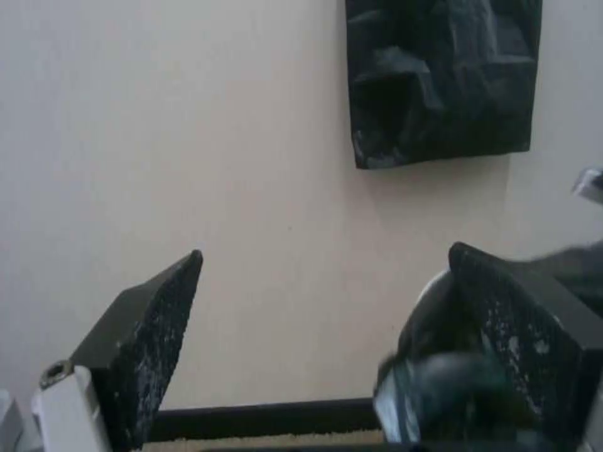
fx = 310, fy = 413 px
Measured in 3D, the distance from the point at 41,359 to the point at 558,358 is 30 inches.
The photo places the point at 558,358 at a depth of 3 inches.
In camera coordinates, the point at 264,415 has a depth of 24 inches.
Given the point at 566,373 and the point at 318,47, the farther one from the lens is the point at 318,47.
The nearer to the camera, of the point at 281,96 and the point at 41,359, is the point at 281,96.
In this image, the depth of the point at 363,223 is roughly 22 inches.
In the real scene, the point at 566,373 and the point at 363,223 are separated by 19 inches, point to point.
